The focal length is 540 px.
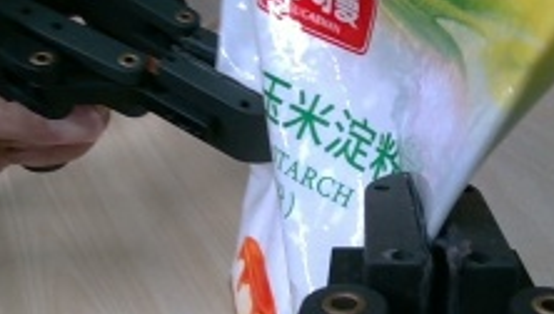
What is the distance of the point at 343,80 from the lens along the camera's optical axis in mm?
128

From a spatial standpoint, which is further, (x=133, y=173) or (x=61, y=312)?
(x=133, y=173)

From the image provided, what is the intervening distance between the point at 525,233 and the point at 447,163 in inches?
5.27

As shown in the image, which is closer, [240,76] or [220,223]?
[240,76]

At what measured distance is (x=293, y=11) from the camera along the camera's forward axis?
0.138 m

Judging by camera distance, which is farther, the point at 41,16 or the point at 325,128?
the point at 41,16

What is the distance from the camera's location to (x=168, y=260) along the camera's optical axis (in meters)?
0.278

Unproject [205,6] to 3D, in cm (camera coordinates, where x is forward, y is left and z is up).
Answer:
(38.3, 4.6, 10.2)

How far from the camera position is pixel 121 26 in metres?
0.205

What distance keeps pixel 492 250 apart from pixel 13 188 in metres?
0.366

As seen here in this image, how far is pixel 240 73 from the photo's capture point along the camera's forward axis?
6.94 inches

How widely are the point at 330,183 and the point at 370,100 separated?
0.021 meters

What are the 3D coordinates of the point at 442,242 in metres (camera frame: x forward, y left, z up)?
(0.079, -0.025, -0.013)

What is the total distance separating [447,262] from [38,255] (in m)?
0.300

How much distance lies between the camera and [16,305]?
308mm

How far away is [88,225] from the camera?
1.061 feet

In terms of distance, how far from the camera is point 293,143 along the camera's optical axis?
0.138 m

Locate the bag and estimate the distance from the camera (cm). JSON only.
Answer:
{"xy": [360, 53], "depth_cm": 12.4}
